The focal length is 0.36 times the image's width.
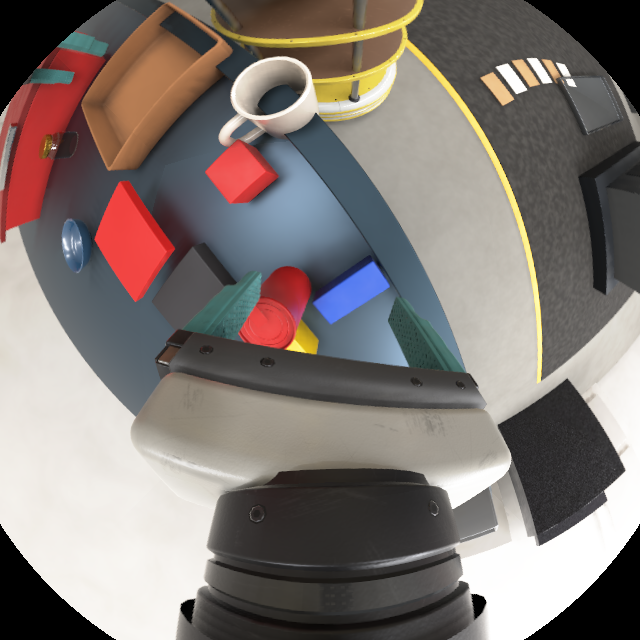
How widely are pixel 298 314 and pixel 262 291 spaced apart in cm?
4.0

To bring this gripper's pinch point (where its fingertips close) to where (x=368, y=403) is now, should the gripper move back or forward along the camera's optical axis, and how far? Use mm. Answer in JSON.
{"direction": "back", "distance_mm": 123}

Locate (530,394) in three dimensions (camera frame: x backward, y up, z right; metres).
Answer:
(-1.489, -0.734, 2.075)

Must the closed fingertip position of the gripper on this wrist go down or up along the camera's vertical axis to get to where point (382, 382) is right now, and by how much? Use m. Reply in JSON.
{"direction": "down", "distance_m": 0.039}

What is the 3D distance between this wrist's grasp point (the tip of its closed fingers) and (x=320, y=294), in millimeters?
74

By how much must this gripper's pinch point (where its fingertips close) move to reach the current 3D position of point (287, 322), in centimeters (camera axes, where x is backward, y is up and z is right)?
(-1.3, -2.1, -3.5)

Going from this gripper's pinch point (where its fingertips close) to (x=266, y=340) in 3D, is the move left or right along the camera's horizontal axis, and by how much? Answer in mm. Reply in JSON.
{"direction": "left", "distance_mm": 56}

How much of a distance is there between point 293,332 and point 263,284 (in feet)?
0.201

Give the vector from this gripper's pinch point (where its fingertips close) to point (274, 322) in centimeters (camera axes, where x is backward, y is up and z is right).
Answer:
(-1.5, -2.1, -4.7)

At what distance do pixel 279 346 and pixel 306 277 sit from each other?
10.0 cm

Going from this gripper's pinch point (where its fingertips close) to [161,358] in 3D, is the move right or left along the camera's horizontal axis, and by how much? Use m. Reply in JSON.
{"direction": "left", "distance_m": 0.066}

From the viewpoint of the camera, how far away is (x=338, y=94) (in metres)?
0.599

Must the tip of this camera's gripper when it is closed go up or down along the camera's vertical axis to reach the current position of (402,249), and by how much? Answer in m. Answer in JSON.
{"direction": "up", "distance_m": 0.055}

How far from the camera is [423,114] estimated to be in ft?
2.361

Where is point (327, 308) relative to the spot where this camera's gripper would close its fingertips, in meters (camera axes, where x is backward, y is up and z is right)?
(-0.072, -0.006, 0.002)

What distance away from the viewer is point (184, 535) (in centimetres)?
70.2

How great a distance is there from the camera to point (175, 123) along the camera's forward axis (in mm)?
182

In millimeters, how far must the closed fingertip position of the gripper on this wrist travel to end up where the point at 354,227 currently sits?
108

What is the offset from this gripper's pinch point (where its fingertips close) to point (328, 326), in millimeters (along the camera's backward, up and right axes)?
(-123, -27, 5)

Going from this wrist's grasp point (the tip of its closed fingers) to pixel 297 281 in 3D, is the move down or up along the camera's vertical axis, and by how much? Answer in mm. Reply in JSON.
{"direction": "up", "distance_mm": 23}
